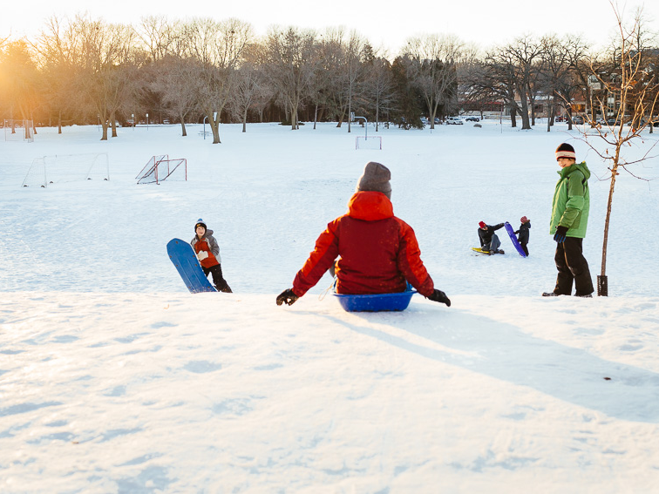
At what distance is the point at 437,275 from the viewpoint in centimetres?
1017

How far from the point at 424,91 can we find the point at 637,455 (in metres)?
73.6

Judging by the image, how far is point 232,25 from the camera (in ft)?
154

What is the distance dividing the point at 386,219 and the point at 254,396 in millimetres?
1928

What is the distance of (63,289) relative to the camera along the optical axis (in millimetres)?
9053

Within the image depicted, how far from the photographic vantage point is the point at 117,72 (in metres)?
54.5

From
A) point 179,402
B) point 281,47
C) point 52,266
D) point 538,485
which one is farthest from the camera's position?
point 281,47

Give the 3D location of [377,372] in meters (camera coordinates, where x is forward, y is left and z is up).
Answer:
(3.82, -0.31, -0.80)

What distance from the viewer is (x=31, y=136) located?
50006mm

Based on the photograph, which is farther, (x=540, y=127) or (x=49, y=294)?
(x=540, y=127)

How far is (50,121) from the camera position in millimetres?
76992

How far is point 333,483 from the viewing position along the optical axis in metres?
2.67

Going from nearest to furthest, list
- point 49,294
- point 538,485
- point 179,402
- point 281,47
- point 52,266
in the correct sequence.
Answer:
1. point 538,485
2. point 179,402
3. point 49,294
4. point 52,266
5. point 281,47

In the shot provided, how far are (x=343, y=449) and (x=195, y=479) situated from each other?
27.7 inches

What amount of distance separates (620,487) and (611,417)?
0.67m

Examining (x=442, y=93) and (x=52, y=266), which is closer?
(x=52, y=266)

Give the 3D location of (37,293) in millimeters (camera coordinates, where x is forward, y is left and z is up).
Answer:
(6728, 3251, -515)

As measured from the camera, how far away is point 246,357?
13.4ft

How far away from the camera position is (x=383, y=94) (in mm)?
70116

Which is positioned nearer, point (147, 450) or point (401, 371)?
point (147, 450)

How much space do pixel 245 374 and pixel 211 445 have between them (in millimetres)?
875

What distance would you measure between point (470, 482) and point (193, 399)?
1604 millimetres

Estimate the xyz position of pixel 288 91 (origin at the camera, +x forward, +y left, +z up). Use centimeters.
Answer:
(6794, 456, 1758)
